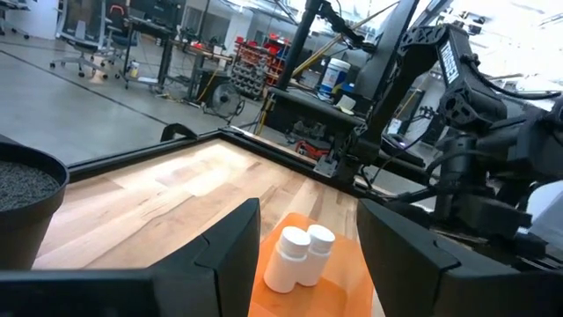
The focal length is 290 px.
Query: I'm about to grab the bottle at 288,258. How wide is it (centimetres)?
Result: 3.8 centimetres
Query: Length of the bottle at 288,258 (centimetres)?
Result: 7.9 centimetres
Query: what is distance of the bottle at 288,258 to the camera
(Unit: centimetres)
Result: 32.3 centimetres
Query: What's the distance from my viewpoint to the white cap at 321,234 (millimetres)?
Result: 356 millimetres
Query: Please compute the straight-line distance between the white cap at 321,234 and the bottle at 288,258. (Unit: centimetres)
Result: 5.7 centimetres
